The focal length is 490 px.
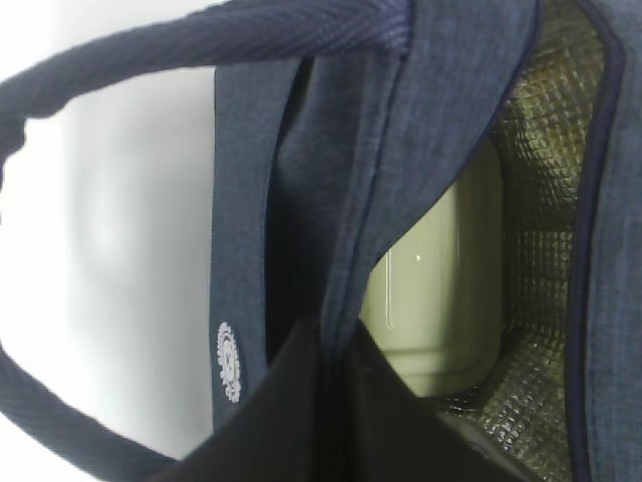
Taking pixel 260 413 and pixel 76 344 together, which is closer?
pixel 260 413

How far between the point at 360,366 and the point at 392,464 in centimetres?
2.9

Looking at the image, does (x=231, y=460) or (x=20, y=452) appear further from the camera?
(x=20, y=452)

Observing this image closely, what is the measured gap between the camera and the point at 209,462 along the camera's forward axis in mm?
64

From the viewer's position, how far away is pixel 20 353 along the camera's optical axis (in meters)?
0.243

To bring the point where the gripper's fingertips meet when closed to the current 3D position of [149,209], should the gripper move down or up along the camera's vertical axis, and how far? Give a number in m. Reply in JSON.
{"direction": "up", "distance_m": 0.040}

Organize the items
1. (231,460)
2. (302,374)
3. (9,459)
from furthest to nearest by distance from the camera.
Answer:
(9,459)
(302,374)
(231,460)

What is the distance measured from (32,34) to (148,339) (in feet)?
0.532

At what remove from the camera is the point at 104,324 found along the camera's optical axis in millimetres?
255

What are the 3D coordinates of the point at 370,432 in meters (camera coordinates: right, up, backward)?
(0.007, -0.030, -0.072)

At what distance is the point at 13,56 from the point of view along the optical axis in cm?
23.9

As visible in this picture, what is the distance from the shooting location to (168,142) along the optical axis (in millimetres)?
264

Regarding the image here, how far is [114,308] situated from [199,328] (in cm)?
4.4

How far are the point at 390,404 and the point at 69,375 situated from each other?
0.732ft

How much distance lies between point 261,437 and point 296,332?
0.127 feet

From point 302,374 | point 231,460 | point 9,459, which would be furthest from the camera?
point 9,459

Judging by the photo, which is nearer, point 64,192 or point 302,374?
point 302,374

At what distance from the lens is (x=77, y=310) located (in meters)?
0.251

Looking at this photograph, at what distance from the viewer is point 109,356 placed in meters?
0.256

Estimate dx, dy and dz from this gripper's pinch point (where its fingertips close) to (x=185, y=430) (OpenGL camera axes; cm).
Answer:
(-7.6, -8.0, -15.0)

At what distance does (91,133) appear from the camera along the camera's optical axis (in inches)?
9.89

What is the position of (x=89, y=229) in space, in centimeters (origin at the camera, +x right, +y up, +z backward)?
(-11.7, -0.3, -25.2)

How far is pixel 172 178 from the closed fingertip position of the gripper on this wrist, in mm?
175

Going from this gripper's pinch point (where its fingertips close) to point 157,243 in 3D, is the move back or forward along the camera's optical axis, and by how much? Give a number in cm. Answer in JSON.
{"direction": "forward", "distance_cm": 14.3}

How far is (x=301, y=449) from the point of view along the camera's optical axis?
0.222ft

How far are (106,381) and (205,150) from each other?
131 mm

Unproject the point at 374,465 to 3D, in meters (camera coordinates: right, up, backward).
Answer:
(0.007, -0.031, -0.064)
